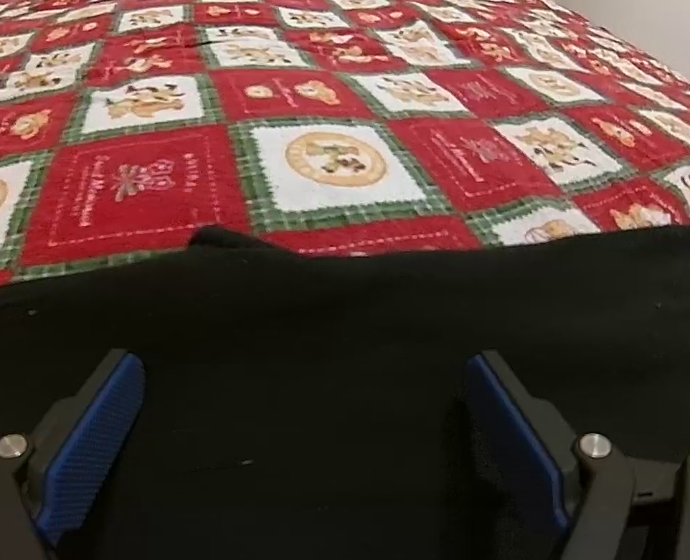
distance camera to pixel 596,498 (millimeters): 59
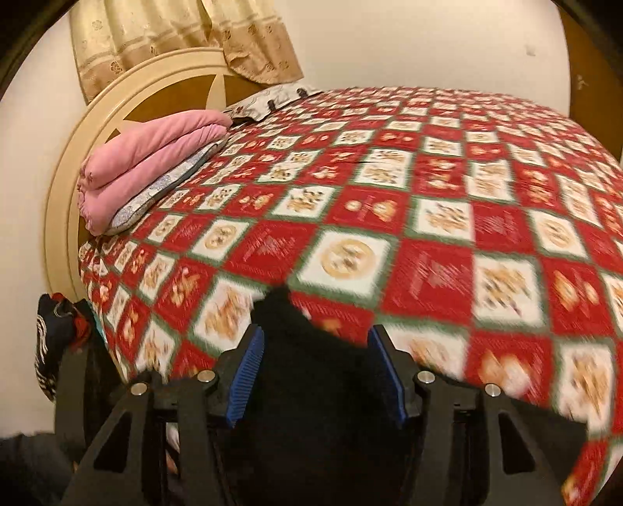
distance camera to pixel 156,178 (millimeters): 542
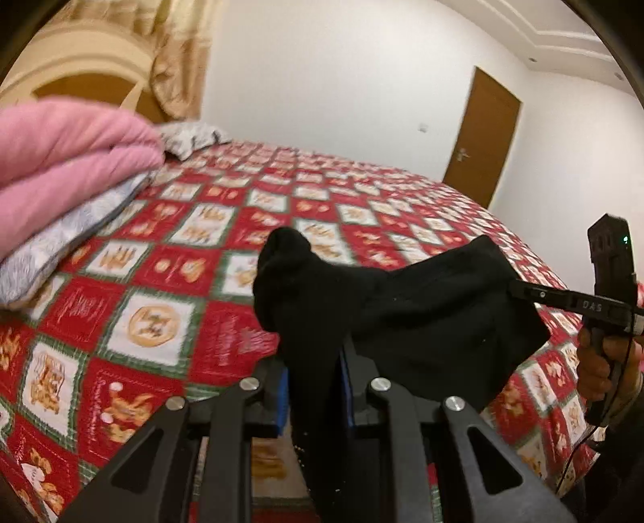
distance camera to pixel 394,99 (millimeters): 1840
